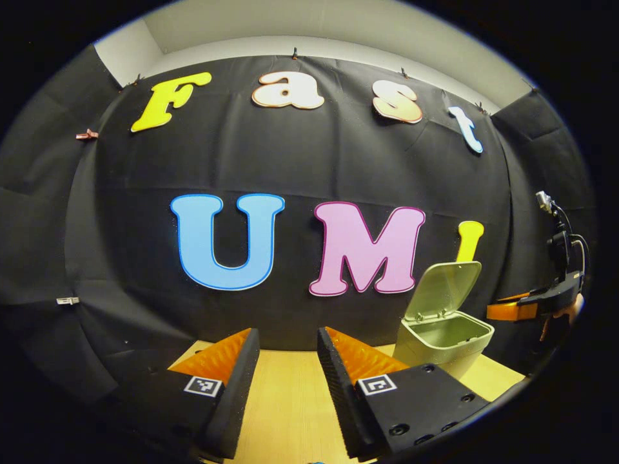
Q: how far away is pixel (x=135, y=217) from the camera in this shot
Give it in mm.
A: The camera is 484 millimetres from pixel (x=135, y=217).
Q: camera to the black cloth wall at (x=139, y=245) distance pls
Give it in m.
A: About 0.491 metres.
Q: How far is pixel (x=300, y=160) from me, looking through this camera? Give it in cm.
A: The depth is 55.6 centimetres.
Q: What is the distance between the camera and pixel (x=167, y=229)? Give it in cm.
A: Approximately 50.5 centimetres.
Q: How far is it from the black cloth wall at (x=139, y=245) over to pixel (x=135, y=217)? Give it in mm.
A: 108 millimetres
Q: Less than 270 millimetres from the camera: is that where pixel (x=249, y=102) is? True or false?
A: False.
